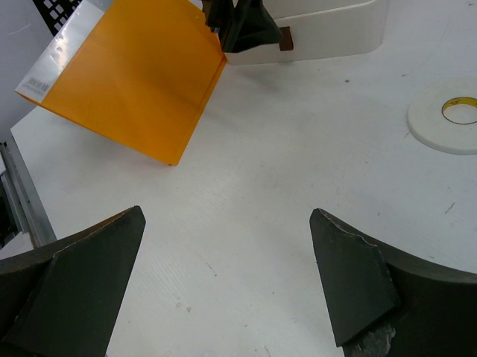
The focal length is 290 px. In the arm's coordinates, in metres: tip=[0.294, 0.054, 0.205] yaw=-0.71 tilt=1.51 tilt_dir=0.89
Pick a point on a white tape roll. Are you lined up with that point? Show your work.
White tape roll: at (436, 130)
Where the gripper would land if it went straight down: (295, 301)
Gap right in the image ~ 0.182 m
Gap up in the image ~ 0.168 m
Image right, in the arm's axes = (cos(yaw), sin(yaw)) = (cos(-0.71), sin(-0.71)) = (0.758, -0.652)
Image up, in the arm's axes = (-sin(yaw), cos(yaw)) = (0.652, 0.758)
Move = gap right * image right + gap up * image up = 0.182 * (0.758, -0.652) + 0.168 * (0.652, 0.758) = (0.247, 0.009) m
Goal = tip + move = (0.294, 0.054) + (0.247, 0.009) = (0.541, 0.063) m
Length of the move = sqrt(0.247**2 + 0.009**2) = 0.247 m
Lined up (within 0.02 m)? 0.247 >= 0.02, so no
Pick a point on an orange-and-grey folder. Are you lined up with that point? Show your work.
Orange-and-grey folder: at (133, 77)
Where the gripper would land if it went straight down: (295, 301)
Gap right in the image ~ -0.213 m
Gap up in the image ~ 0.340 m
Image right, in the arm's axes = (cos(yaw), sin(yaw)) = (cos(-0.71), sin(-0.71)) = (0.758, -0.652)
Image up, in the arm's axes = (-sin(yaw), cos(yaw)) = (0.652, 0.758)
Move = gap right * image right + gap up * image up = -0.213 * (0.758, -0.652) + 0.340 * (0.652, 0.758) = (0.060, 0.397) m
Goal = tip + move = (0.294, 0.054) + (0.060, 0.397) = (0.354, 0.451) m
Length of the move = sqrt(0.060**2 + 0.397**2) = 0.402 m
Lined up (within 0.02 m)? 0.402 >= 0.02, so no
